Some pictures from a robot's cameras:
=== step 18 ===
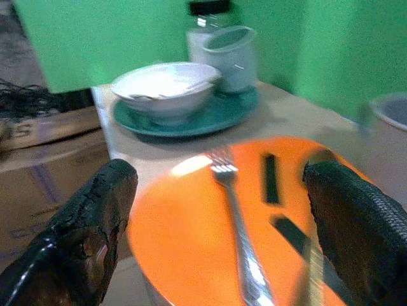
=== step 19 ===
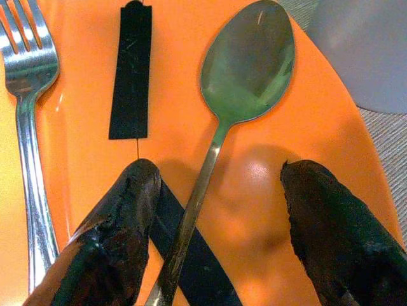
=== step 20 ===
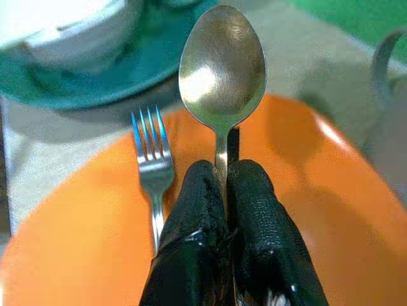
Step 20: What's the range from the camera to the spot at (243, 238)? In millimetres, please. It's roughly 63 millimeters from the lens.
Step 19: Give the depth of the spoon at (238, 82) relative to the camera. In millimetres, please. It's roughly 116 millimeters from the lens.
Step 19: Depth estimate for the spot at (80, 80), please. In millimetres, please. Approximately 127 millimeters.
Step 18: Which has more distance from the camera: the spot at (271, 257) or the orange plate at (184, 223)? I think the orange plate at (184, 223).
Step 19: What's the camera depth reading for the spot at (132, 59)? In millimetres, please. 130 millimeters.
